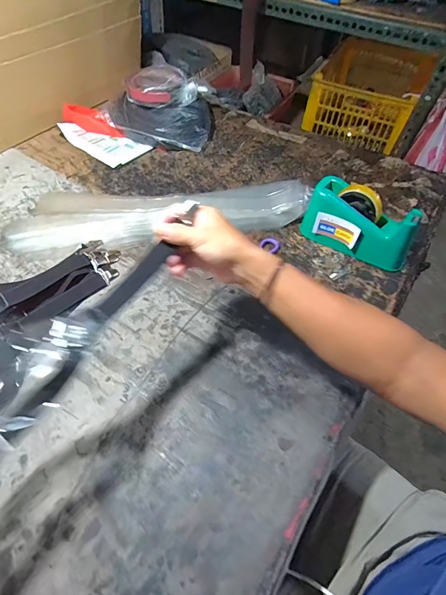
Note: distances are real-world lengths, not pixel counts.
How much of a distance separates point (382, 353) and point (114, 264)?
18.71 inches

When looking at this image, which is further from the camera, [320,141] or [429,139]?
[320,141]

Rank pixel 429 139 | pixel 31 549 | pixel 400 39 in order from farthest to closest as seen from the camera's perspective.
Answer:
pixel 429 139 > pixel 400 39 > pixel 31 549

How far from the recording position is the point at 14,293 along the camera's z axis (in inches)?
20.85

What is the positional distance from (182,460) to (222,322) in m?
0.217

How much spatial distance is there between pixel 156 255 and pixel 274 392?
0.258 m

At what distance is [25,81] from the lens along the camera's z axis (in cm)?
91.8

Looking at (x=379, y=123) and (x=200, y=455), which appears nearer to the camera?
(x=200, y=455)

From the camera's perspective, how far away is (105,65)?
91.0 cm

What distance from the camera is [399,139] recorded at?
2.755 ft

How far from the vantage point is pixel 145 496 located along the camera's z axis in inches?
16.01

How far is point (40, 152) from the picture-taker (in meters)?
0.841

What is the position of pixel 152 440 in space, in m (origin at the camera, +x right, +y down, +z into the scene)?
(-0.095, 0.192, 0.447)

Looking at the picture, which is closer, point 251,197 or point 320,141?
point 251,197

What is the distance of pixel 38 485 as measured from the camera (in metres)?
0.411

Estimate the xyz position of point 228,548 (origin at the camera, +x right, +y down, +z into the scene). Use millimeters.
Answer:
(6, 287, 378)

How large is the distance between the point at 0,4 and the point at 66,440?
841 millimetres

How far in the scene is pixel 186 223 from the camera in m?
0.408

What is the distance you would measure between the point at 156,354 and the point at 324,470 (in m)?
0.287

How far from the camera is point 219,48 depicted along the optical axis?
1261 mm

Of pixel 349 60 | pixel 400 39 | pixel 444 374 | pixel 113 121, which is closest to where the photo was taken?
pixel 444 374

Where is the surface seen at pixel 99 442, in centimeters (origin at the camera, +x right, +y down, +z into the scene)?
(-16.4, 19.3, 44.2)

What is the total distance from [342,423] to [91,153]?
2.688 ft
